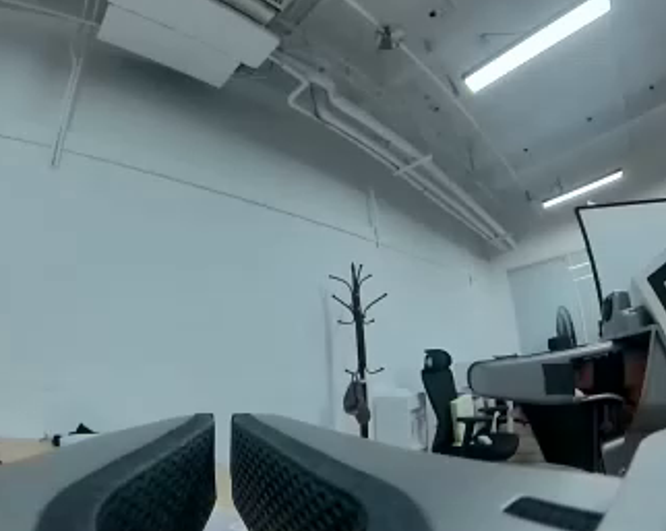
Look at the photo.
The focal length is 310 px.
Of the surface at (x=232, y=515) and the surface at (x=456, y=286), nearest the camera position is the surface at (x=232, y=515).
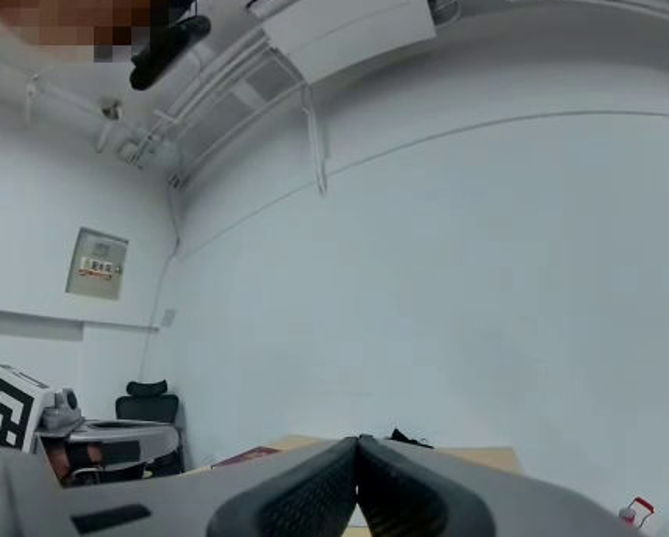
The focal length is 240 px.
Of the surface at (x=450, y=332) and the surface at (x=244, y=254), nearest the camera position is the surface at (x=450, y=332).
